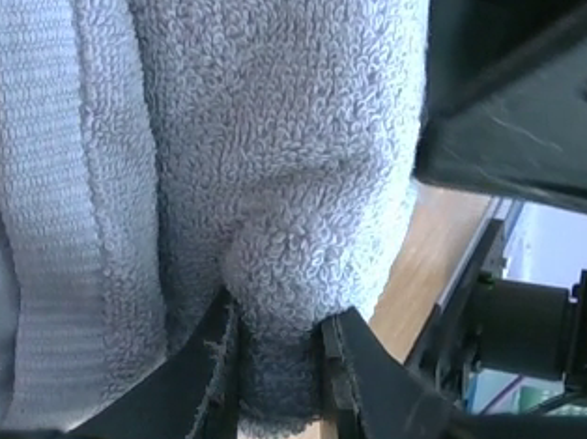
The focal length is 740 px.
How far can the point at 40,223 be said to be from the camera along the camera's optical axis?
0.401 ft

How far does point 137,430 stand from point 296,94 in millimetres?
66

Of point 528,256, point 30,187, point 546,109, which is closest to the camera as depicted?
point 30,187

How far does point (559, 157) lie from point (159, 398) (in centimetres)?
9.7

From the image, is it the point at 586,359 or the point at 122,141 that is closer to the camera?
the point at 122,141

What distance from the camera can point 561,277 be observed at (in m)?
0.796

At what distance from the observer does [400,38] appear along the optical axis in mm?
124

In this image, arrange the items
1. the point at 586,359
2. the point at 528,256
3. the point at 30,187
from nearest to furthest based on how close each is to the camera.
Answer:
the point at 30,187, the point at 586,359, the point at 528,256

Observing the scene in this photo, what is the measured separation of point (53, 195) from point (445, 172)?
2.75 inches

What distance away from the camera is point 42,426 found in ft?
0.436

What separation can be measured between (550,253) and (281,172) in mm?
724

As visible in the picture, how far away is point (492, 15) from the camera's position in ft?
0.668

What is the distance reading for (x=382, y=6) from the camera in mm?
121

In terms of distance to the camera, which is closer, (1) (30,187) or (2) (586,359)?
(1) (30,187)

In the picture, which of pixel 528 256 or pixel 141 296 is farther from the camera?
pixel 528 256

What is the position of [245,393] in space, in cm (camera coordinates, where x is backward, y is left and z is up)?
(-13.7, 0.9, -3.2)

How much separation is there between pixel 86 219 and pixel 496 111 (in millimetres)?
76

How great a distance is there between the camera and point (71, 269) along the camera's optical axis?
12.7 centimetres

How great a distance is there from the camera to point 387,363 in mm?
102

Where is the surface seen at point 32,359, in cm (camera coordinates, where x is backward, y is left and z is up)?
(-12.9, 4.6, -2.5)

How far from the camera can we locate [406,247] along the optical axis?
0.367 metres

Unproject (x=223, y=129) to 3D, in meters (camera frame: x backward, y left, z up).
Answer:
(-0.129, 0.012, 0.016)

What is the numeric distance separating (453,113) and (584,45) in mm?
29
